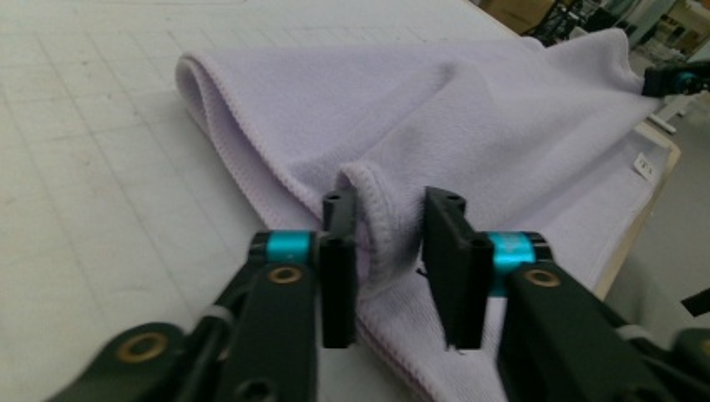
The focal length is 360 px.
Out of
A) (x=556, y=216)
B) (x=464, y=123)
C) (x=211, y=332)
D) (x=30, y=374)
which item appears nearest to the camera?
(x=211, y=332)

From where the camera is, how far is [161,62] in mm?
184

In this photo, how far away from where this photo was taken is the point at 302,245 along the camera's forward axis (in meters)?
0.079

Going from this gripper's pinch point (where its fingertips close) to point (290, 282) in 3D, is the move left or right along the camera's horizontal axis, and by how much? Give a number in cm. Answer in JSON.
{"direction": "left", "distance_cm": 2.1}

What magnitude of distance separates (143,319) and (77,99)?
0.340ft

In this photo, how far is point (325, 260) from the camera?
73 millimetres

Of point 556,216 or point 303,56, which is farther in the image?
point 556,216

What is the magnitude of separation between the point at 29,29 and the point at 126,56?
0.040 m

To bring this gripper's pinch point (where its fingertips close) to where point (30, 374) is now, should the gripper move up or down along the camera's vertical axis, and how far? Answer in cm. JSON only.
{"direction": "down", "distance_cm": 3.5}

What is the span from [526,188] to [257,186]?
0.138 m

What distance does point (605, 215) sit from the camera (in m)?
0.238

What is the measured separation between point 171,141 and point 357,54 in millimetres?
122

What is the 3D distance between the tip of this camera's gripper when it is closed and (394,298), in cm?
2.5

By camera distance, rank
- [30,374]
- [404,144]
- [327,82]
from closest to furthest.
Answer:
[30,374], [404,144], [327,82]

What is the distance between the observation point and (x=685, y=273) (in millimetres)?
1417

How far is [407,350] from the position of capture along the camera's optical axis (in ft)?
0.326

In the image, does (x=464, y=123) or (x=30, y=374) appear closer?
(x=30, y=374)

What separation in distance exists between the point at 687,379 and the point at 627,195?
0.879ft

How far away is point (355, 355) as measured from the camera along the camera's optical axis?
10.5 centimetres

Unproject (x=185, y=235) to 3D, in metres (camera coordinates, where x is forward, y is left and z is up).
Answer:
(0.127, 0.060, -0.012)

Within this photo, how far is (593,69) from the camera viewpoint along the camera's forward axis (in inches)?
12.15

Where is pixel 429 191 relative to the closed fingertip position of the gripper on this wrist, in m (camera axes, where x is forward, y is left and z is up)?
(-0.011, -0.011, 0.010)

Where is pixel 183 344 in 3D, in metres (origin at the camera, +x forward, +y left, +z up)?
(0.054, 0.026, -0.022)

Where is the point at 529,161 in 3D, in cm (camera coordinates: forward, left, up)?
(19.7, -9.5, 2.1)

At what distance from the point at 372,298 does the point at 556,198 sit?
0.554 ft

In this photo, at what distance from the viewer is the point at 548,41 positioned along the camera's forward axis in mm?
2670

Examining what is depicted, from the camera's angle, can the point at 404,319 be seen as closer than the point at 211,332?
No
